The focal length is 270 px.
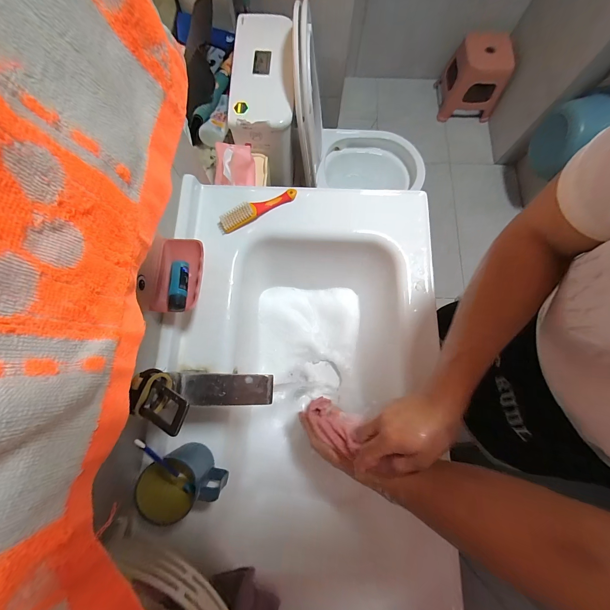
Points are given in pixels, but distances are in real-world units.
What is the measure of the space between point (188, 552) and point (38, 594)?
0.389m

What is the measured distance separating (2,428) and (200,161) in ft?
2.695

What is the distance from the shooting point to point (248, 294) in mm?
646

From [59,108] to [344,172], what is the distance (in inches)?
50.41

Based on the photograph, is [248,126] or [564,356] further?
[248,126]

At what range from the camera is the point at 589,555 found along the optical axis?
0.224 m

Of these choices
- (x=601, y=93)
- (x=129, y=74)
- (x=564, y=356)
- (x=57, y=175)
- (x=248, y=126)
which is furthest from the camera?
(x=601, y=93)

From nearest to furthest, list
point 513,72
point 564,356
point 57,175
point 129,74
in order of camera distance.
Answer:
1. point 57,175
2. point 129,74
3. point 564,356
4. point 513,72

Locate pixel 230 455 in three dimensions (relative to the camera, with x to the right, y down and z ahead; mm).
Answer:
(-147, 297, 532)

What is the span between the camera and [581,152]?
0.260 m

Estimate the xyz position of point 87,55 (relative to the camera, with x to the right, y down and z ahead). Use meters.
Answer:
(-0.121, -0.138, 0.150)

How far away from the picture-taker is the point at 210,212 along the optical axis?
0.591m

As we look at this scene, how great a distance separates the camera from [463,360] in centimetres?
35.2

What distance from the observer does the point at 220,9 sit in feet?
2.740

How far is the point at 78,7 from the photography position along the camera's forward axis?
0.143 metres

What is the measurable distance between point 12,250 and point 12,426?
7.3 centimetres

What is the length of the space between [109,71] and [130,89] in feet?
0.068

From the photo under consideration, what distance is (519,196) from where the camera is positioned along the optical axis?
1510mm

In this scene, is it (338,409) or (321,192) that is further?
(321,192)

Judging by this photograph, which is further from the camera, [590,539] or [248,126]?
[248,126]

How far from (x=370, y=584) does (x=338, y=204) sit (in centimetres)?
68.7

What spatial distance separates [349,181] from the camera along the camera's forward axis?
1.305 m

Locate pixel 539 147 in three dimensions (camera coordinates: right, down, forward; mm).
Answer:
(1108, -744, 1279)
